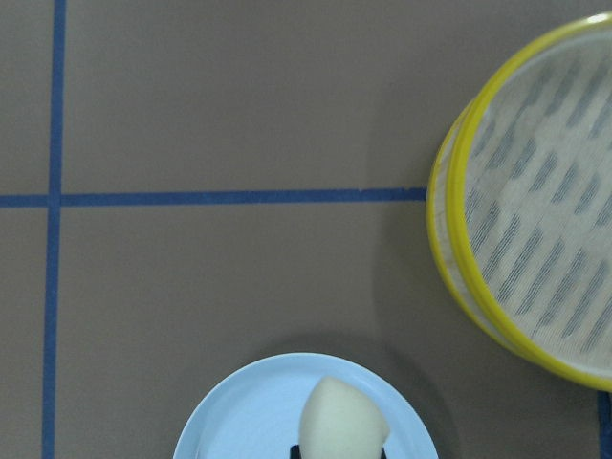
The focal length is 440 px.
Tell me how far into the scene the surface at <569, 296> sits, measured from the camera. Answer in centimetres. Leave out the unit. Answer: 28.2
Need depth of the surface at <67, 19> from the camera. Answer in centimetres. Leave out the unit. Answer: 32.5
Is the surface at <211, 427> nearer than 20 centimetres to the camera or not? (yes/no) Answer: no
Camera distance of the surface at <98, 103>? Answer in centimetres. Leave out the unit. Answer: 32.1
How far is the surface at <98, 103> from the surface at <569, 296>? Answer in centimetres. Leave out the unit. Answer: 34.7
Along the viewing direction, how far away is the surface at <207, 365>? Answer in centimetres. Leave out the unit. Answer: 30.6
